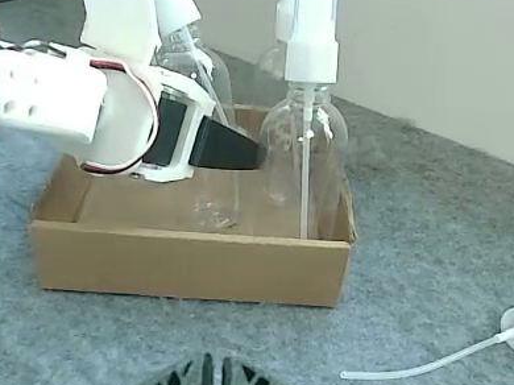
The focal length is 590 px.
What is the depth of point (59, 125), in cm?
21.4
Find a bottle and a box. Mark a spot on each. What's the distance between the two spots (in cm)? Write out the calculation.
Bottle: pixel (305, 129), depth ≈ 26.8 cm
Box: pixel (86, 251), depth ≈ 28.0 cm
Offset in the image plane ≈ 11.6 cm
Depth offset = 28.0 − 26.8 = 1.2 cm
Straight-line distance = √(offset in the image plane² + depth offset²) = √(11.6² + 1.2²) = 11.7 cm
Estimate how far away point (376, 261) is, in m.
0.34
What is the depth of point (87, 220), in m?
0.34
